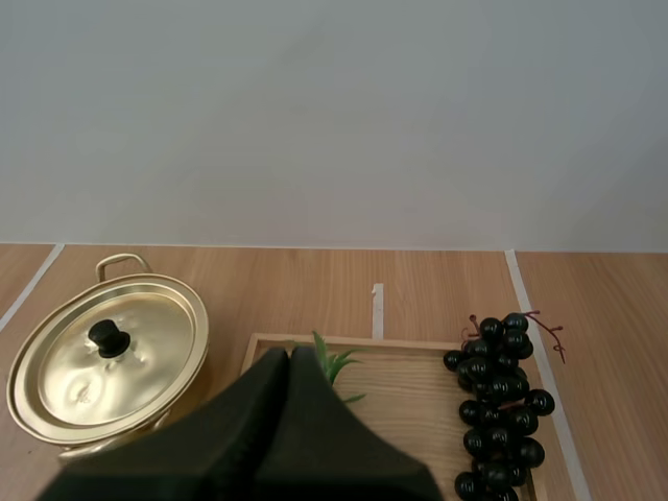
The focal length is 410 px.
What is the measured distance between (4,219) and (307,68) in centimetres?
47.9

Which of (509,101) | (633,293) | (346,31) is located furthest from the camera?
(633,293)

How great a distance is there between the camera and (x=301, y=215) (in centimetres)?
49.7

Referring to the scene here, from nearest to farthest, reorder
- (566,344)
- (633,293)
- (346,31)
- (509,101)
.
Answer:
1. (346,31)
2. (509,101)
3. (566,344)
4. (633,293)

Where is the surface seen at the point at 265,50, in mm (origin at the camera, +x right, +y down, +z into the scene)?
(-63, -180, 355)

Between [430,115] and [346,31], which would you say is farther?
[430,115]

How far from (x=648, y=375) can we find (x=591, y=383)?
5.7cm

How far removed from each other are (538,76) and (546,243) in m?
0.218

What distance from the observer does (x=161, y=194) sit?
1.613 ft

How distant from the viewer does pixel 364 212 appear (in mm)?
486

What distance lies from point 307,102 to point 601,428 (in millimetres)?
400

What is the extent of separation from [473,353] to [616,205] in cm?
25.9

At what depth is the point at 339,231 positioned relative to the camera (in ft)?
1.676

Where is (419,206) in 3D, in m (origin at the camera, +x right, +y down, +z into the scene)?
(0.096, -0.056, 0.471)

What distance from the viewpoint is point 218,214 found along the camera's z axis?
507 millimetres

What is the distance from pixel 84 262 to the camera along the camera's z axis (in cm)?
54.4

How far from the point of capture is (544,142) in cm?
39.8

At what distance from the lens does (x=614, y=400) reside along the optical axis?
0.369m

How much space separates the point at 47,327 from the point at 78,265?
0.601ft

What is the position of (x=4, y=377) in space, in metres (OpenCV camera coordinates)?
(-0.355, 0.131, 0.428)

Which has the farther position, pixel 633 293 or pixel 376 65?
pixel 633 293

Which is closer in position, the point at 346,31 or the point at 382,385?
the point at 346,31

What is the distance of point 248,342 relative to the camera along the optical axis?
1.445 feet
